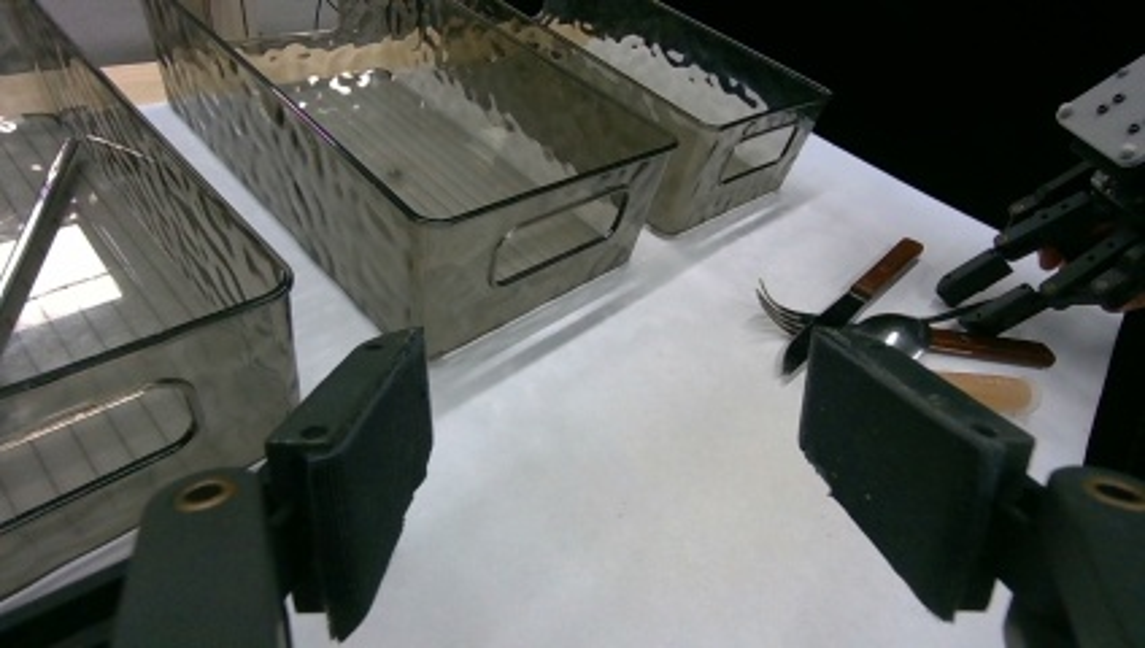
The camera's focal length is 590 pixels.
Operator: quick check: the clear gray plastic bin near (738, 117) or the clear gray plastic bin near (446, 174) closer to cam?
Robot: The nearer one is the clear gray plastic bin near (446, 174).
